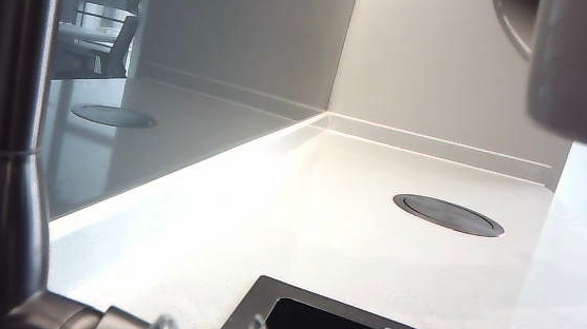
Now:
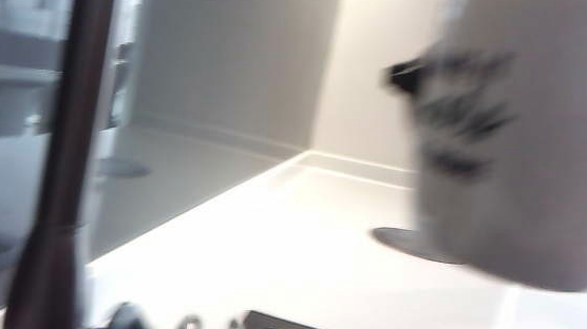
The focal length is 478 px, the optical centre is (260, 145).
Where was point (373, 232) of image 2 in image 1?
[397, 199]
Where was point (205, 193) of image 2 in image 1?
[215, 147]
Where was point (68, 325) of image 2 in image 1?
[17, 286]
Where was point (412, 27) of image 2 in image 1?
out of view
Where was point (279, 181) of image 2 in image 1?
[296, 142]
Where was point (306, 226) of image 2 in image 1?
[325, 189]
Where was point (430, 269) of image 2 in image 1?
[461, 239]
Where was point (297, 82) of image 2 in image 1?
[319, 35]
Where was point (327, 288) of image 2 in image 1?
[349, 255]
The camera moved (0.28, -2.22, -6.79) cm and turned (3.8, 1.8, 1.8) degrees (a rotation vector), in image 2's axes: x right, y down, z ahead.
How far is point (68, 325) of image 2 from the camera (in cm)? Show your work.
In image 1: (17, 286)
Lens distortion: small
With the camera's turn undone = (17, 286) rotated by (-3.8, -1.8, -1.8) degrees = (-3, 332)
Disparity in x = -3 - 68 = -71 px
Pixels from centre = -3 - 260 = -263 px
Depth = (focal length * move right - pixels from centre * move ahead) / disparity = (478 * 0.28 - (-263) * (-6.79)) / (-71) = (133.84 - 1785.77) / (-71) = -1651.93 / (-71) = 23.3 cm
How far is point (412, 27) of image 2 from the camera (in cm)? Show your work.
In image 1: out of view, so can't triangulate
Estimated depth ~ 131.8 cm
